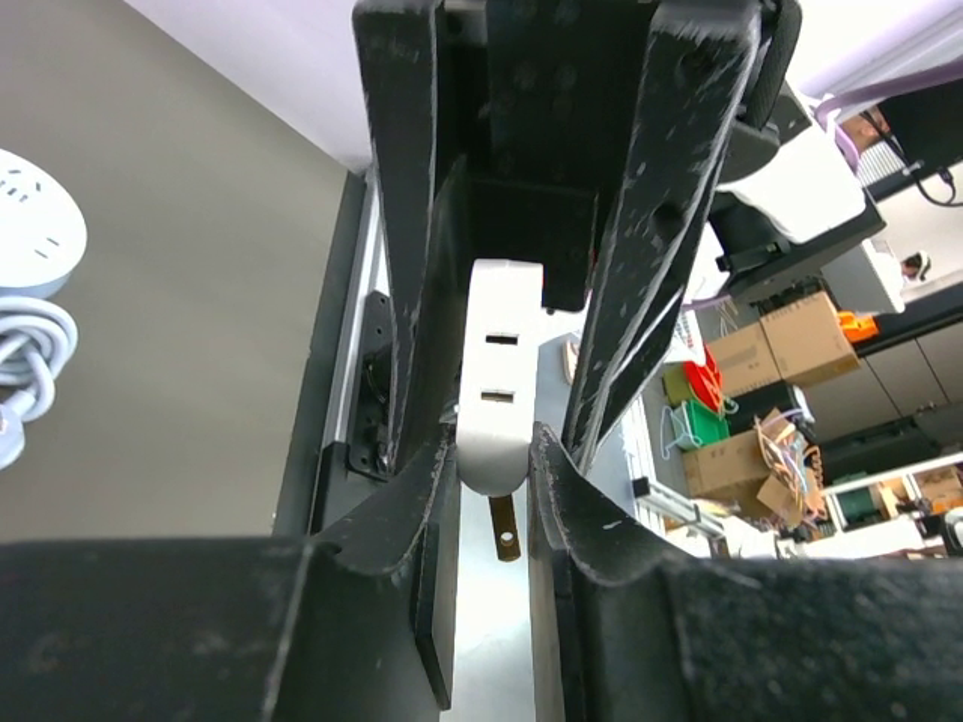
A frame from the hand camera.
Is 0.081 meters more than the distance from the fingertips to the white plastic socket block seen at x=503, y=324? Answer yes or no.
Yes.
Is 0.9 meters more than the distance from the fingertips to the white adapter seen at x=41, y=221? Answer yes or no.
Yes.
